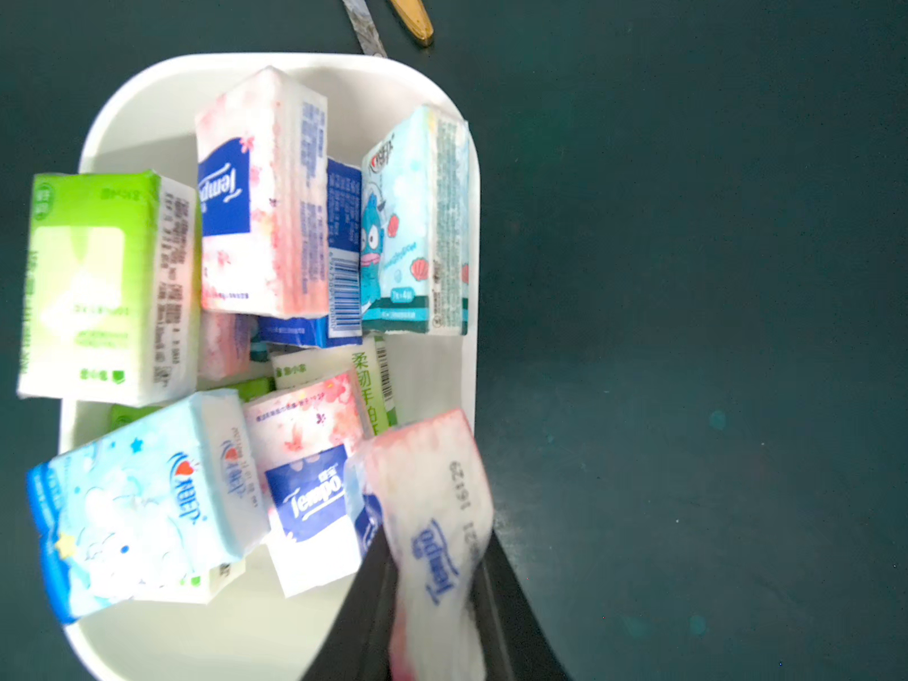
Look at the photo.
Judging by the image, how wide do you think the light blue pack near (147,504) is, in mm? 54 mm
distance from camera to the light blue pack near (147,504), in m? 0.131 m
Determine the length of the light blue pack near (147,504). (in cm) 8.1 cm
